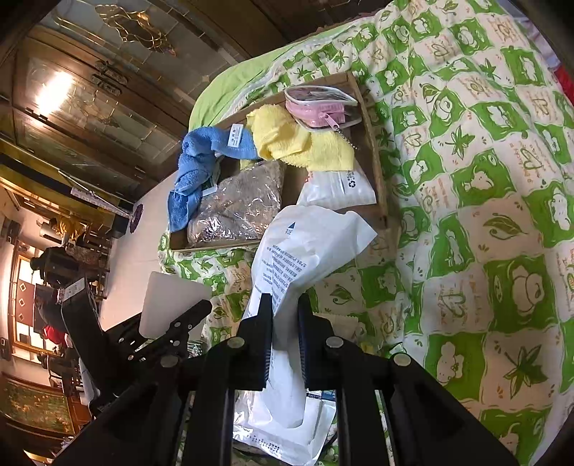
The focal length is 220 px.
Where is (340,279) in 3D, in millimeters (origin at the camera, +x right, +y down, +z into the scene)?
(51, 34, 196)

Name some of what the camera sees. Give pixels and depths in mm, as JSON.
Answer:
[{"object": "white bag", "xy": [337, 189], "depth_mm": 186}, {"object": "white packet", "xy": [297, 258], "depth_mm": 109}]

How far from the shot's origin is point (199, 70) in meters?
0.806

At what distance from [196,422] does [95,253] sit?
3.629 m

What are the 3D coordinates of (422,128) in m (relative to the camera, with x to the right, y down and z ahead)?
(0.128, -0.106, 0.155)

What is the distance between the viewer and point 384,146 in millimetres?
210

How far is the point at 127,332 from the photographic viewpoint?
0.178 metres

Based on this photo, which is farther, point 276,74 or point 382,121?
point 276,74

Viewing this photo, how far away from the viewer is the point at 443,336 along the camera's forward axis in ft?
0.302

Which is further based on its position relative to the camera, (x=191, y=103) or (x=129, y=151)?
(x=129, y=151)

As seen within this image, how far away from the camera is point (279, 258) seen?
117mm

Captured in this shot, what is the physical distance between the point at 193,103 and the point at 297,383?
1.385 meters

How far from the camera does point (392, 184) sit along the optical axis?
194 mm

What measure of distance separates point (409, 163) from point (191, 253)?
312mm

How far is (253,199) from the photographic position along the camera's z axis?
249 millimetres

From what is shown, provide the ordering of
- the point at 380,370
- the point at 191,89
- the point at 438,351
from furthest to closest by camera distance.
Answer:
the point at 191,89 > the point at 438,351 > the point at 380,370

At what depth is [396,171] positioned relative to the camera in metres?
0.195

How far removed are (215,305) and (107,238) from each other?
309.9 cm
